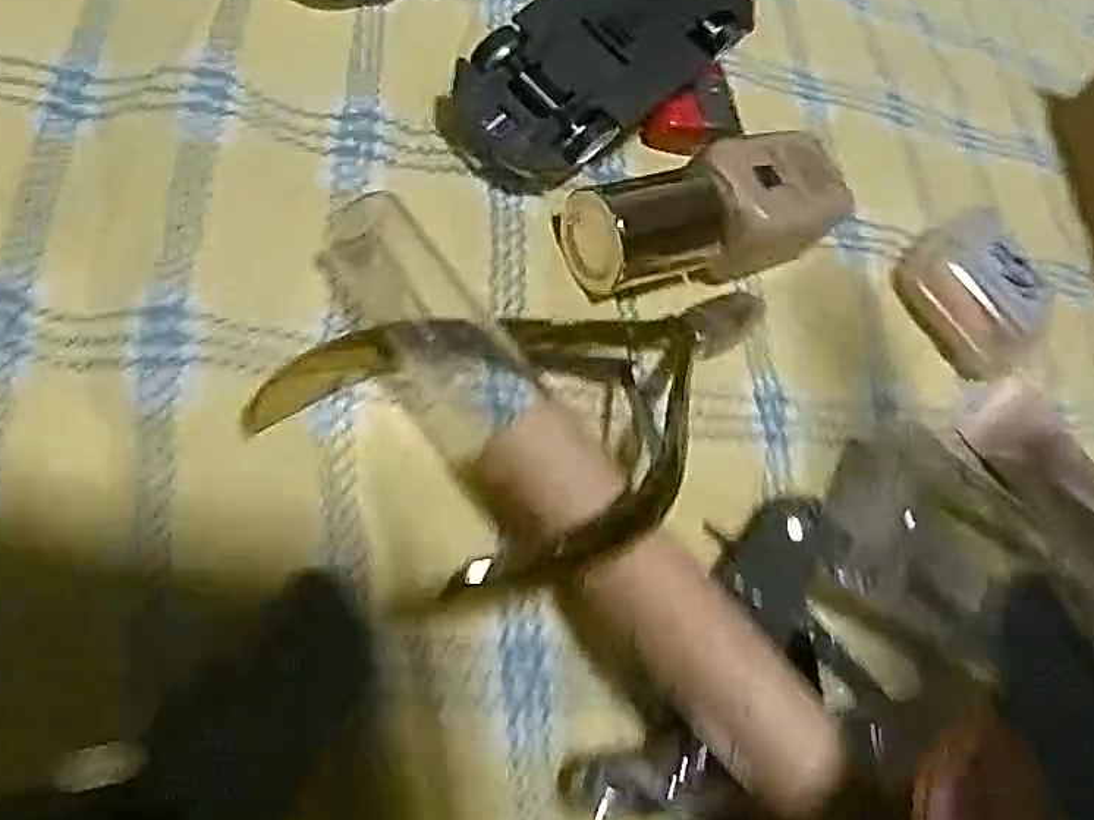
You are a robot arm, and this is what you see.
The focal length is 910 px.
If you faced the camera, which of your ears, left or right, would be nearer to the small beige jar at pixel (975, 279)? Left.
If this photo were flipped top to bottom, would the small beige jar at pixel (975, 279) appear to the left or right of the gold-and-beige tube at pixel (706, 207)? Right.
